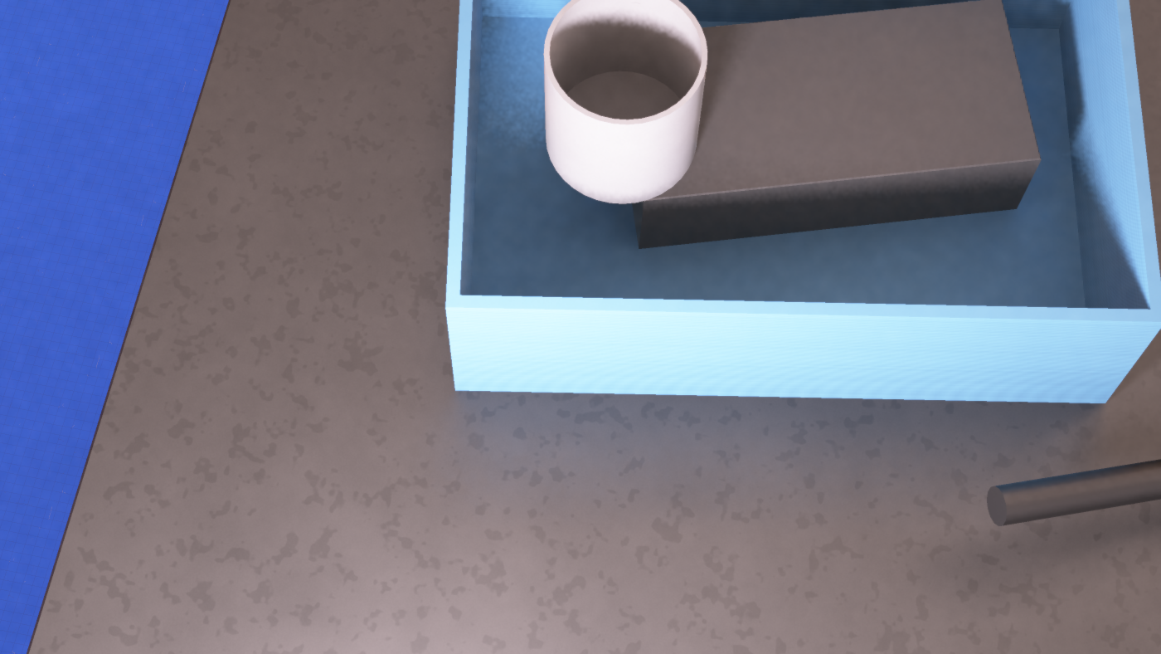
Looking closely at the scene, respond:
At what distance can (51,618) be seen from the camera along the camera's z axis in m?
1.07

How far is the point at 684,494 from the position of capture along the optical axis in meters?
1.11

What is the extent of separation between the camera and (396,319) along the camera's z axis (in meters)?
1.15

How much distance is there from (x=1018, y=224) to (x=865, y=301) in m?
0.11

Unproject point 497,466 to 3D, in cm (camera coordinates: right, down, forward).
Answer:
(-4.7, 8.0, 111.4)

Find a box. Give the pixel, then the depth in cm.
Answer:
(852, 125), 112.9 cm

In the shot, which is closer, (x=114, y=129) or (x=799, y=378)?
(x=799, y=378)

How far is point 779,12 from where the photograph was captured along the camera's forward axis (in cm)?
121.9

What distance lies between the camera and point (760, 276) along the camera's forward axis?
1.16m

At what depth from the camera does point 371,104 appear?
1.21 metres

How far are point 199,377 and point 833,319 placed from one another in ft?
1.22

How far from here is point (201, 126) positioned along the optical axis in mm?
1198

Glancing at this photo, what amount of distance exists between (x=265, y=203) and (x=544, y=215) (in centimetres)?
16.9

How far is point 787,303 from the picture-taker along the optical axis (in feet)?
3.37

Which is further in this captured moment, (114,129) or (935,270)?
(114,129)

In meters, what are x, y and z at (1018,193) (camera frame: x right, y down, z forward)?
(0.262, -0.080, 1.161)

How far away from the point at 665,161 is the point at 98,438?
1.189ft

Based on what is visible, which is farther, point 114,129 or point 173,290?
point 114,129
